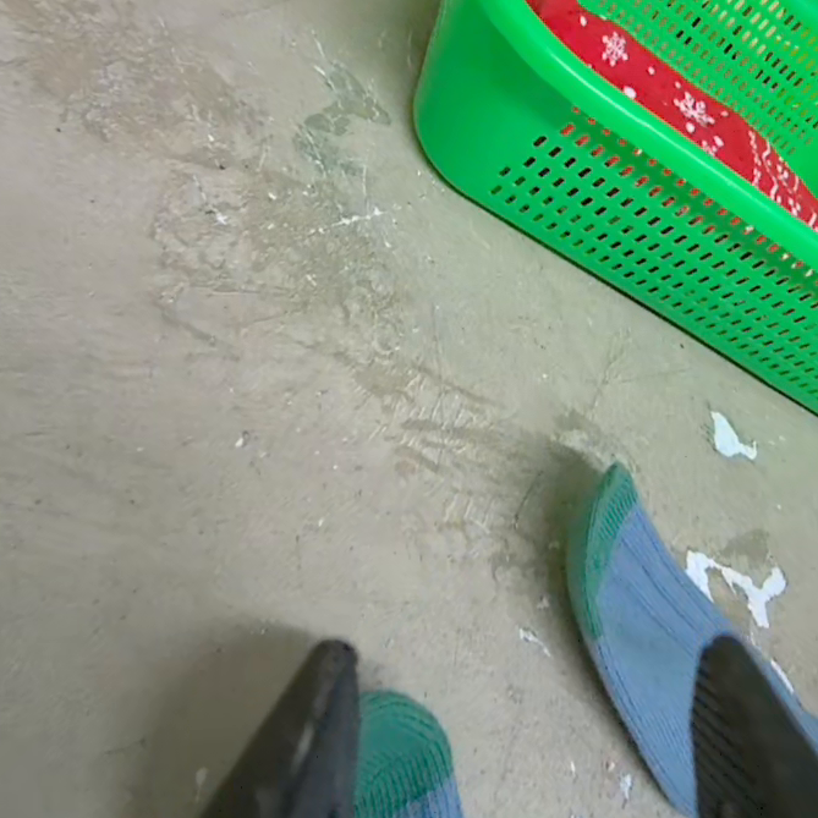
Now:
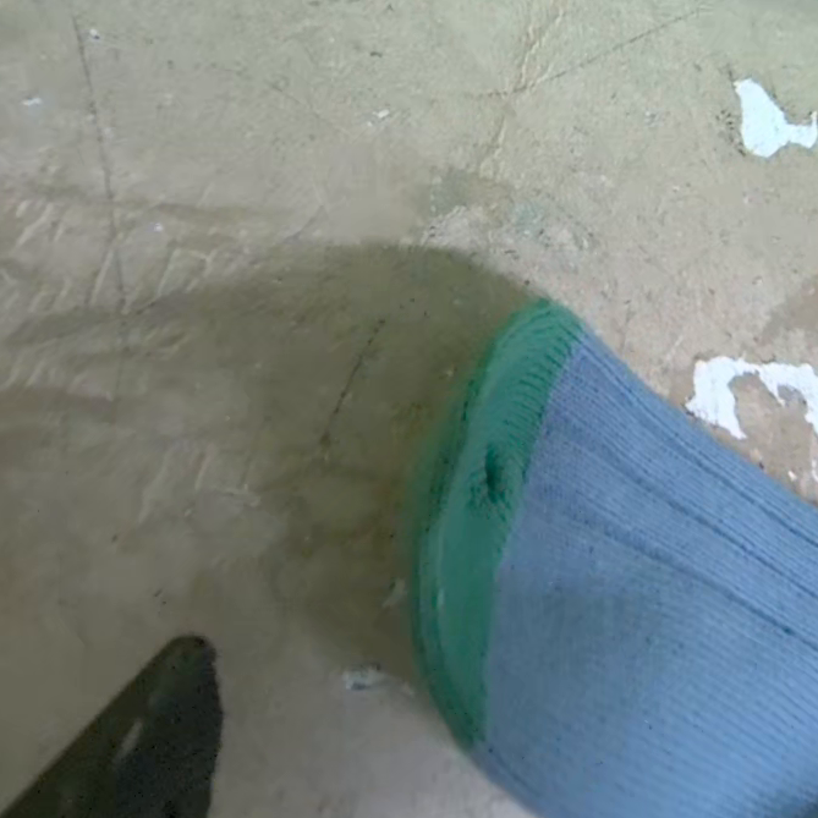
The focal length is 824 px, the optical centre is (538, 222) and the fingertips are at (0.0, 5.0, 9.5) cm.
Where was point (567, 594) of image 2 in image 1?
[626, 631]
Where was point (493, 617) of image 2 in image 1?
[598, 626]
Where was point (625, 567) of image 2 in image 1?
[652, 631]
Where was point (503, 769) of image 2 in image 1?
[605, 706]
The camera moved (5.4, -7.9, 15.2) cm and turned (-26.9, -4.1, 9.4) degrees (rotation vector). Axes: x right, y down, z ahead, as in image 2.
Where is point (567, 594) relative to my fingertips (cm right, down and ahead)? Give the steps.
Match in image 1: (626, 631)
Lens distortion: small
Without the rotation = (626, 631) rotated by (26.9, 4.1, -9.4) degrees = (705, 196)
Disparity in y = 196 - 594 = -398 px
Pixels from centre = 196 - 222 = -26 px
Depth = (focal length * move down - pixels from centre * move ahead) / disparity = (824 * (-7.9) - (-26) * 15.2) / (-398) = (-6509.6 - (-395.2)) / (-398) = -6114.4 / (-398) = 15.4 cm
Right of the camera: about 0.6 cm
Down from the camera: about 6.5 cm
Offset = (right, down, depth) - fingertips = (0.6, 6.5, 15.4) - (0.0, 5.0, 9.5) = (0.6, 1.5, 5.9) cm
Between the fingers? no
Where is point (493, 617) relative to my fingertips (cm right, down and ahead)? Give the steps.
Match in image 1: (598, 626)
Lens distortion: small
Without the rotation = (598, 626) rotated by (26.9, 4.1, -9.4) degrees = (679, 196)
Disparity in y = 196 - 617 = -421 px
Pixels from centre = 196 - 222 = -26 px
Depth = (focal length * move down - pixels from centre * move ahead) / disparity = (824 * (-7.9) - (-26) * 15.2) / (-421) = (-6509.6 - (-395.2)) / (-421) = -6114.4 / (-421) = 14.5 cm
Right of the camera: about -0.8 cm
Down from the camera: about 6.5 cm
Offset = (right, down, depth) - fingertips = (-0.8, 6.5, 14.5) - (0.0, 5.0, 9.5) = (-0.8, 1.5, 5.0) cm
Between the fingers? no
